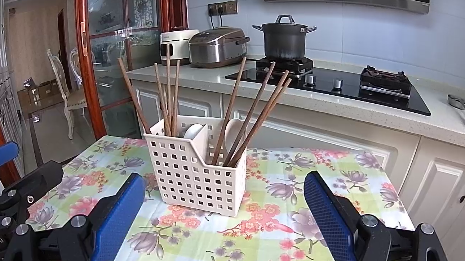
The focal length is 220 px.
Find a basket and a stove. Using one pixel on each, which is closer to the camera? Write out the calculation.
Basket: pixel (190, 182), depth ≈ 34.2 cm
Stove: pixel (382, 88), depth ≈ 67.1 cm
Compare the depths: 34.2 < 67.1
Closer: basket
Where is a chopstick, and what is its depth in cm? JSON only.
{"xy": [226, 120], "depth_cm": 36.4}
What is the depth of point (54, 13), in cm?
388.6
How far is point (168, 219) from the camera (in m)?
0.349
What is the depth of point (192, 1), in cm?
156.0
